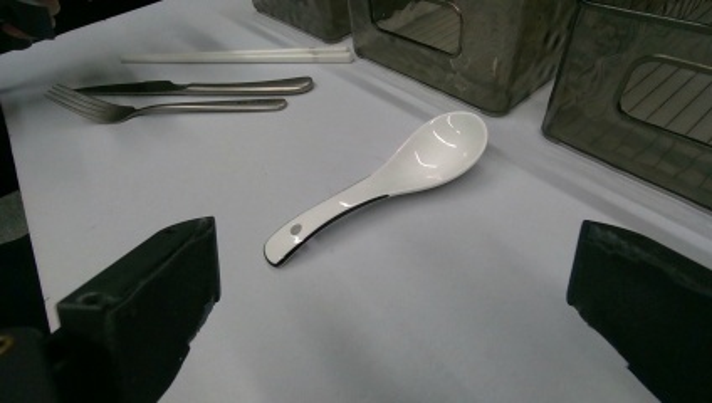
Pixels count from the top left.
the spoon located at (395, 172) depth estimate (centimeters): 20.2
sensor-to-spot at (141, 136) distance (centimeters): 27.6
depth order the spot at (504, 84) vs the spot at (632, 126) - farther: spot at (504, 84)
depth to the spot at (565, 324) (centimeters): 14.2
